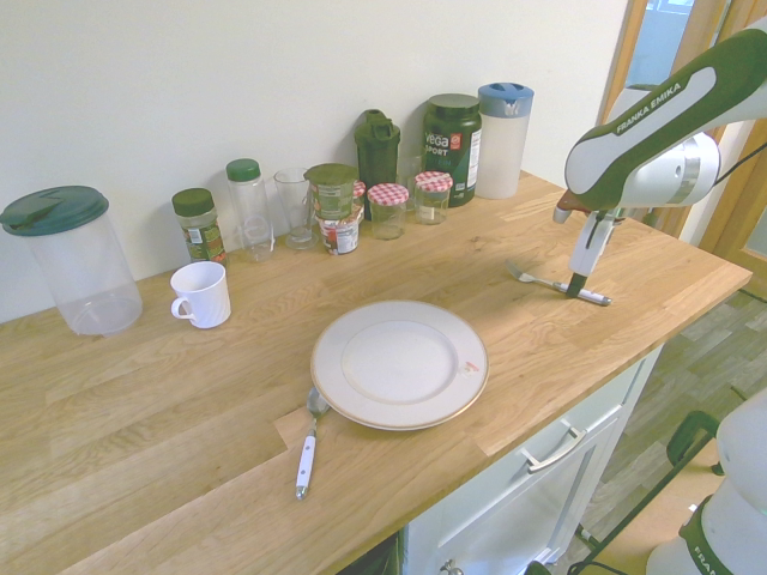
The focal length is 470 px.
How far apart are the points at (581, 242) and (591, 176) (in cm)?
14.5
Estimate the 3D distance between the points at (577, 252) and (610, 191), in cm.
15.4
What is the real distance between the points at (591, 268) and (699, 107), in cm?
29.1
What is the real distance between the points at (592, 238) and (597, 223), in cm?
2.3
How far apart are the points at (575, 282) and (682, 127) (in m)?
0.381
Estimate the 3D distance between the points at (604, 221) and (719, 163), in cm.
15.9
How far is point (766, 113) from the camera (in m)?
0.415
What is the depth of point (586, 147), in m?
0.562
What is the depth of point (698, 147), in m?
0.552
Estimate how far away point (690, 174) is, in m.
0.552
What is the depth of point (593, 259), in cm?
67.8
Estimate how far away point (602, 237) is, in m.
0.664
